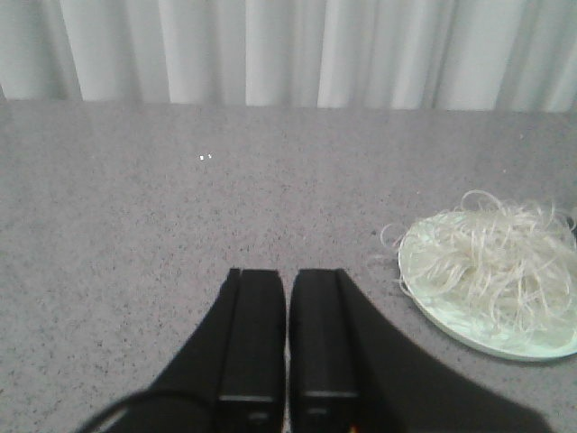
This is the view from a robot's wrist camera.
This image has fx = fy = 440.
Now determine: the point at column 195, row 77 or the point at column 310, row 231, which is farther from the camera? The point at column 195, row 77.
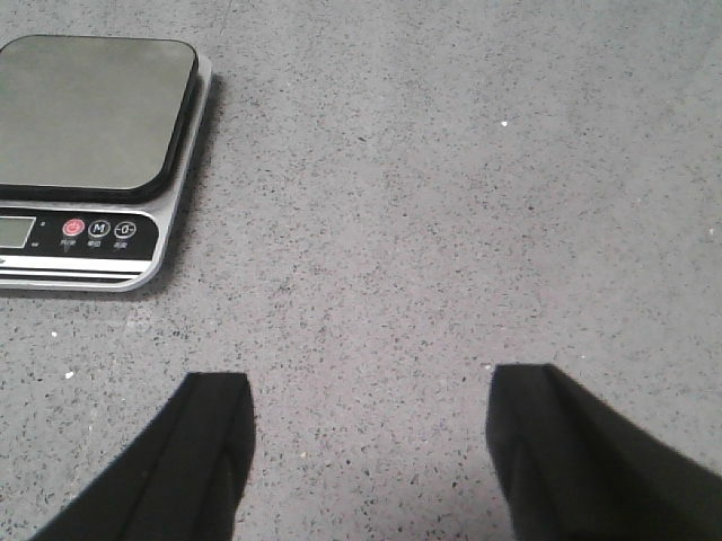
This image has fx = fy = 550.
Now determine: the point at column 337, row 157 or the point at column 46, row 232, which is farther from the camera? The point at column 337, row 157.
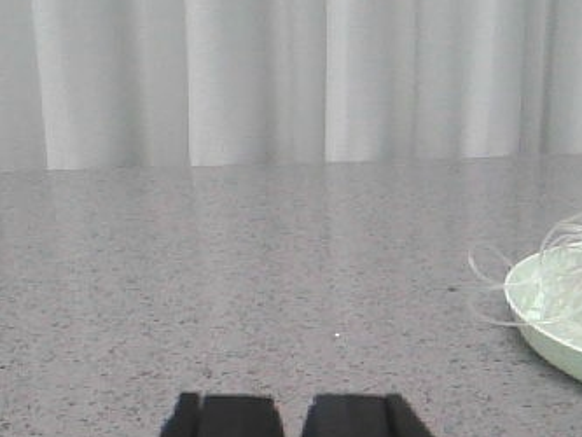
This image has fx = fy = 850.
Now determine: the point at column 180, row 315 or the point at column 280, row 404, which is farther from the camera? The point at column 180, row 315.
